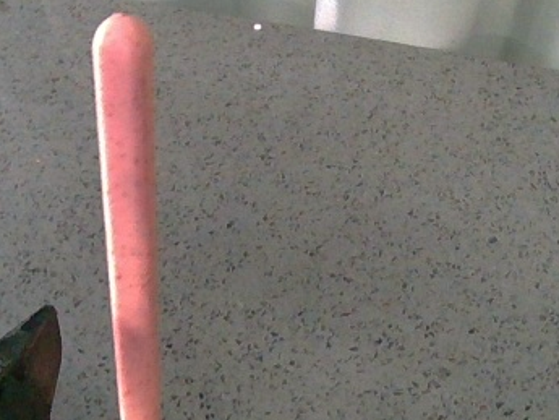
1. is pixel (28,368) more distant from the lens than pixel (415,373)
No.
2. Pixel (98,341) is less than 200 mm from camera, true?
No.
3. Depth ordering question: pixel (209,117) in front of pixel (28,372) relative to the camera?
No.
